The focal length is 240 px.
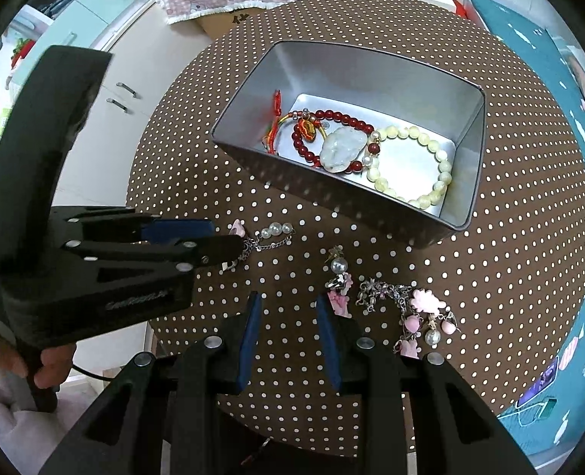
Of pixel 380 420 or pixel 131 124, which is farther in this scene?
pixel 131 124

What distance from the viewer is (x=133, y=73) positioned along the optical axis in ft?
1.707

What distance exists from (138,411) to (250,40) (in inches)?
18.66

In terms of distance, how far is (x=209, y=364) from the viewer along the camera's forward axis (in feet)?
0.219

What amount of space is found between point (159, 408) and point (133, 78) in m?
0.924

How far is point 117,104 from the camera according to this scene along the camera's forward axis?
1.713 ft

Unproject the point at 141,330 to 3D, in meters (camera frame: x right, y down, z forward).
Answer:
(-0.723, 0.449, 0.898)

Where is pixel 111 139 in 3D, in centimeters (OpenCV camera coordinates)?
(-59.4, -32.8, 55.5)

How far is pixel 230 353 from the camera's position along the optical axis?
0.243 ft

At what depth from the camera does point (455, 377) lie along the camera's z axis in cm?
5.2

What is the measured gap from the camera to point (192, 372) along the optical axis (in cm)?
5.9

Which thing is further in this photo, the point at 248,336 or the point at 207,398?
the point at 248,336

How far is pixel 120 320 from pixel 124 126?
0.827 meters

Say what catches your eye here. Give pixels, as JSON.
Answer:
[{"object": "white jade pendant", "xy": [339, 148]}, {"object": "silver tin box", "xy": [364, 74]}, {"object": "red bead bracelet", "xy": [341, 118]}, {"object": "teal mat", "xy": [566, 108]}, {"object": "pale yellow bead bracelet", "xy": [440, 168]}, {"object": "round brown polka-dot table", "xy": [517, 240]}]

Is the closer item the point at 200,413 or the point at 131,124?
the point at 200,413

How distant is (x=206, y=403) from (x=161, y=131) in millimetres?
421

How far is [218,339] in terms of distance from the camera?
0.078 metres

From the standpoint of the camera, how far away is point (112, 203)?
633 mm
